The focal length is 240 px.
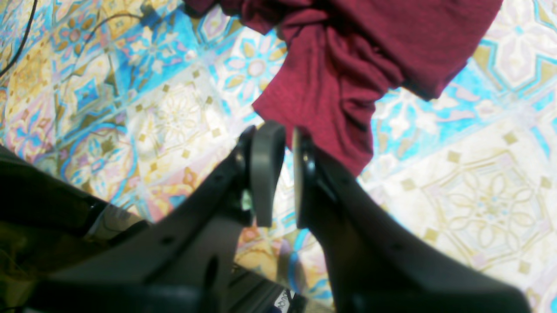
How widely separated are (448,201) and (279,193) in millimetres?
113

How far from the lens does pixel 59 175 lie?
0.240m

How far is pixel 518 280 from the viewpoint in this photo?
0.444 ft

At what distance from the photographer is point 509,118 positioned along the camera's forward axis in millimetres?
155

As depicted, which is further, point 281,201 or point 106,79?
point 106,79

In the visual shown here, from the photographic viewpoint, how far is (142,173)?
216 mm

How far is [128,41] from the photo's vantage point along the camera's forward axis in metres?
0.260

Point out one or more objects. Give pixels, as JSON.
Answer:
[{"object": "thin black cable", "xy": [26, 34]}]

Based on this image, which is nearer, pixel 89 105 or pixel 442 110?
pixel 442 110

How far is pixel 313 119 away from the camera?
0.619ft

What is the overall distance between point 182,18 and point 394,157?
9.68 inches

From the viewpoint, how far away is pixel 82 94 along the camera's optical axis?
0.851ft

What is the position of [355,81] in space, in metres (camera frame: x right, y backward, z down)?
(0.059, -0.184, -0.058)

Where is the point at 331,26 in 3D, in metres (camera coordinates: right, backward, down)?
(0.044, -0.196, -0.108)

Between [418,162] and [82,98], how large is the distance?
332 mm

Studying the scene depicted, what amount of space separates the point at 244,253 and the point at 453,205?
0.144 meters

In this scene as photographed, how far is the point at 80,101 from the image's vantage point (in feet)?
0.846

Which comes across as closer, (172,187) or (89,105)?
(172,187)
